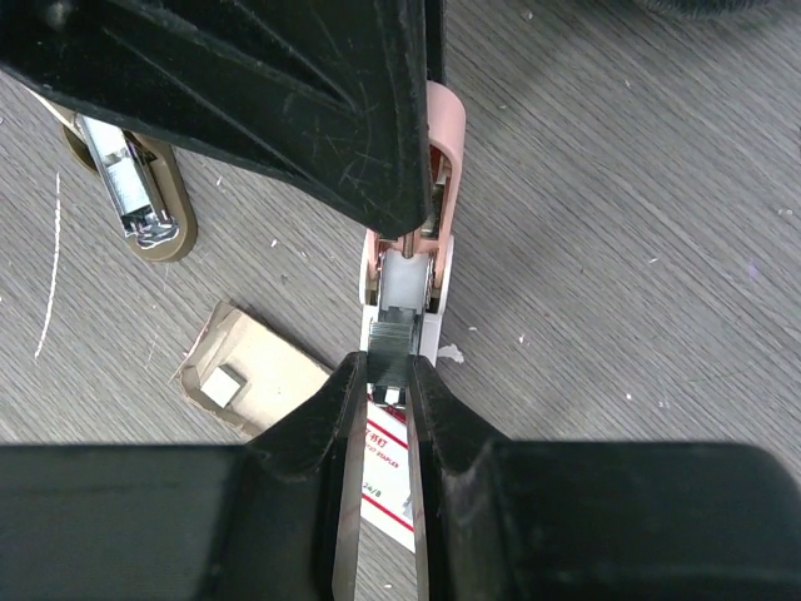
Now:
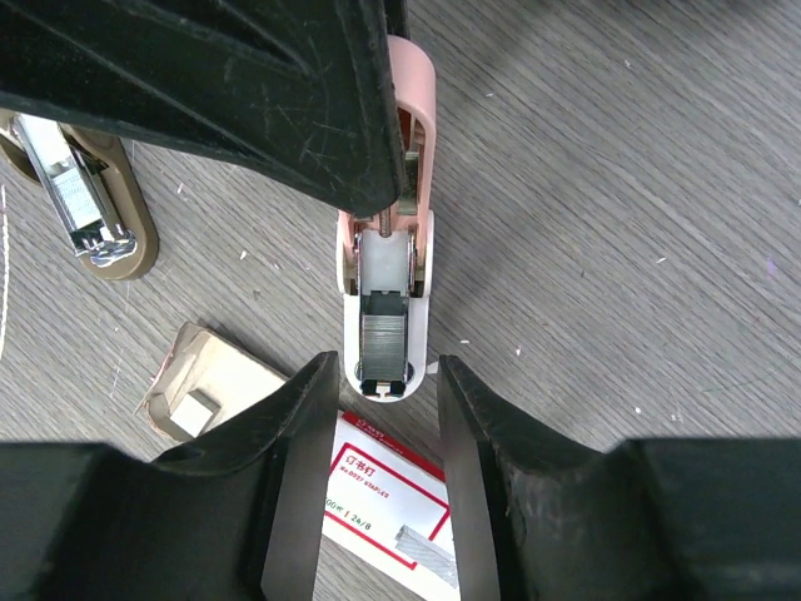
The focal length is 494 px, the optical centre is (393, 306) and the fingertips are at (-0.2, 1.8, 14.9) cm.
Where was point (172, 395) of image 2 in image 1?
[202, 368]
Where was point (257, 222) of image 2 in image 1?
[288, 213]
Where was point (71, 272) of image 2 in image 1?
[116, 253]
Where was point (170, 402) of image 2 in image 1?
[201, 375]
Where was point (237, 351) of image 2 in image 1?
[265, 330]
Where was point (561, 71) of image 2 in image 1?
[568, 89]
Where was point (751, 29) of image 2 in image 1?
[738, 57]
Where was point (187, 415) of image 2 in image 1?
[216, 386]
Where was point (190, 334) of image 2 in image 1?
[223, 313]
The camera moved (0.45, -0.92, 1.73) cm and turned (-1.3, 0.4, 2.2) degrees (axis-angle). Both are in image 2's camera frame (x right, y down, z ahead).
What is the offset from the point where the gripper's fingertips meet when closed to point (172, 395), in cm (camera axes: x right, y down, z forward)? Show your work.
In image 1: (202, 368)
Lens distortion: small
Without the rotation = (202, 368) rotated by (1.3, -0.4, -2.2) degrees = (201, 364)
Disparity in y = 364 - 395 = -31 px
Pixels from centre = 364 - 306 = 58 px
Depth = (focal length * move down - pixels from centre * move ahead) / disparity = (494 * (-0.92) - 58 * 1.73) / (-31) = (-454.48 - 100.34) / (-31) = -554.82 / (-31) = 17.9 cm
Right of the camera = (x - centre x) * depth / focal length = (172 - 393) * 17.9 / 494 = -8.0 cm
Down from the camera = (y - centre y) * depth / focal length = (395 - 306) * 17.9 / 494 = 3.2 cm
Offset = (right, down, depth) - fingertips = (-8.0, 3.2, 17.9) - (-0.2, 1.8, 14.9) = (-7.8, 1.4, 3.0) cm
Between the fingers? no
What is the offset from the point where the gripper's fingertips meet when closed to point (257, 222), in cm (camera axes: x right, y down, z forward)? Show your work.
In image 1: (288, 213)
Lens distortion: small
Without the rotation = (288, 213) rotated by (1.3, -0.4, -2.2) degrees = (280, 205)
Disparity in x = 280 - 257 = 23 px
Pixels from centre = 280 - 393 = -113 px
Depth = (focal length * move right - pixels from centre * move ahead) / disparity = (494 * 0.45 - (-113) * 1.73) / 23 = (222.3 - (-195.49)) / 23 = 417.79 / 23 = 18.2 cm
Right of the camera = (x - centre x) * depth / focal length = (257 - 393) * 18.2 / 494 = -5.0 cm
Down from the camera = (y - centre y) * depth / focal length = (222 - 306) * 18.2 / 494 = -3.1 cm
Offset = (right, down, depth) - fingertips = (-5.0, -3.1, 18.2) - (-0.2, 1.8, 14.9) = (-4.8, -4.9, 3.3) cm
Between the fingers? no
